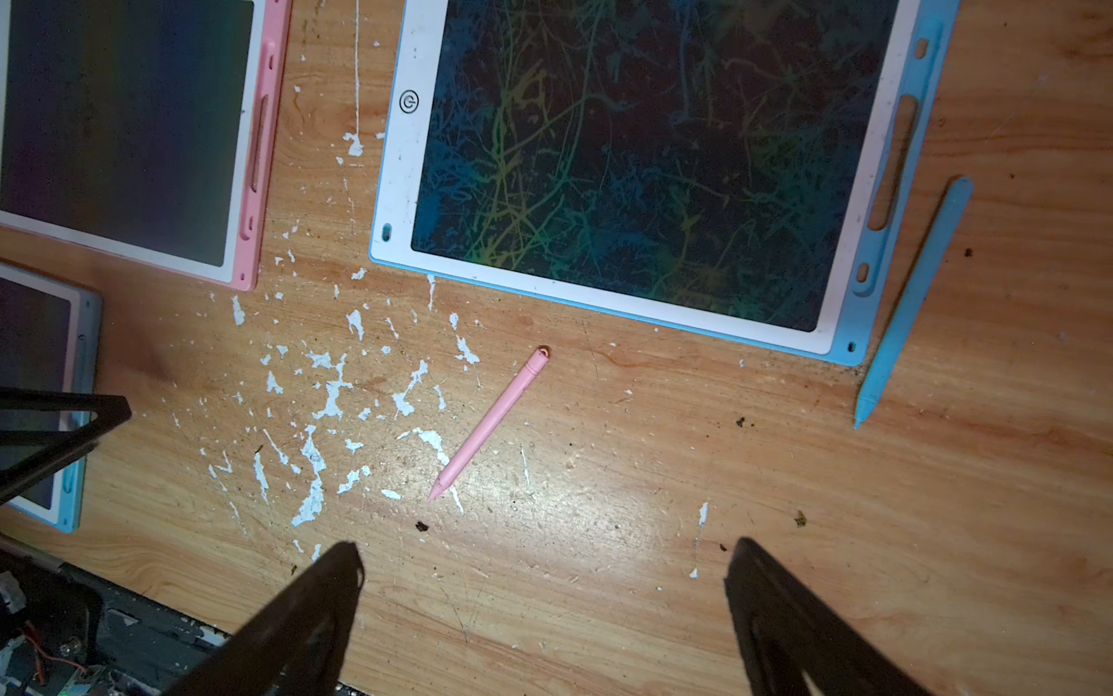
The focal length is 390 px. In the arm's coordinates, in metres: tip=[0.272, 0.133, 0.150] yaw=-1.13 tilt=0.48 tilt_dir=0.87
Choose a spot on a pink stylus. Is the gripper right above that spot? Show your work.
Pink stylus: pixel (539, 358)
Going straight down, the gripper lands at: (598, 428)
Error right in the image ≈ -0.034 m
Error up in the image ≈ 0.038 m
Image right, in the arm's axes = (cos(yaw), sin(yaw)) = (cos(-1.13), sin(-1.13)) = (0.427, -0.904)
Image up, in the arm's axes = (-sin(yaw), cos(yaw)) = (0.904, 0.427)
Move = error right × image right + error up × image up = -0.034 × (0.427, -0.904) + 0.038 × (0.904, 0.427) = (0.020, 0.047) m
Target = tip + move = (0.272, 0.133) + (0.020, 0.047) = (0.292, 0.180) m
Length of the move = √(0.020² + 0.047²) = 0.051 m
Lined up (within 0.02 m)? 0.051 ≥ 0.02, so no
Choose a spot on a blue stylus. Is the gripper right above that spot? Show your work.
Blue stylus: pixel (960, 189)
Going straight down, the gripper lands at: (598, 428)
Error right in the image ≈ 0.171 m
Error up in the image ≈ 0.116 m
Image right, in the arm's axes = (cos(yaw), sin(yaw)) = (cos(-1.13), sin(-1.13)) = (0.427, -0.904)
Image up, in the arm's axes = (-sin(yaw), cos(yaw)) = (0.904, 0.427)
Move = error right × image right + error up × image up = 0.171 × (0.427, -0.904) + 0.116 × (0.904, 0.427) = (0.178, -0.105) m
Target = tip + move = (0.272, 0.133) + (0.178, -0.105) = (0.450, 0.028) m
Length of the move = √(0.178² + (-0.105)²) = 0.207 m
Lined up (within 0.02 m)? 0.207 ≥ 0.02, so no
